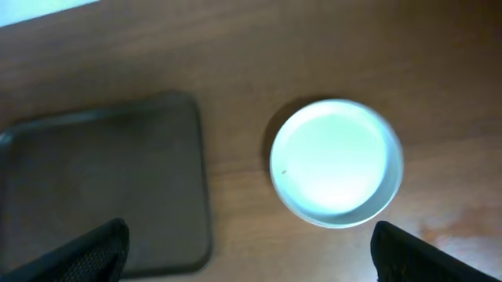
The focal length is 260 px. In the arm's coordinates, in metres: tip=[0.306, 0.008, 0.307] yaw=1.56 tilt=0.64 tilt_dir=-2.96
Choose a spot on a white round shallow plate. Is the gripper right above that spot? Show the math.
White round shallow plate: pixel (337, 160)
Where the gripper would land: (277, 200)
Error right in the image ≈ 0.094 m
Error up in the image ≈ 0.062 m
Image right, in the arm's axes = (cos(yaw), sin(yaw)) = (cos(1.56), sin(1.56)) = (0.011, 1.000)
Image up, in the arm's axes = (-sin(yaw), cos(yaw)) = (-1.000, 0.011)
Move = error right × image right + error up × image up = 0.094 × (0.011, 1.000) + 0.062 × (-1.000, 0.011) = (-0.061, 0.095) m
Goal = tip + move = (0.306, 0.008) + (-0.061, 0.095) = (0.245, 0.103) m
Length of the move = √((-0.061)² + 0.095²) = 0.113 m
Lined up (within 0.02 m)? 0.113 ≥ 0.02, so no
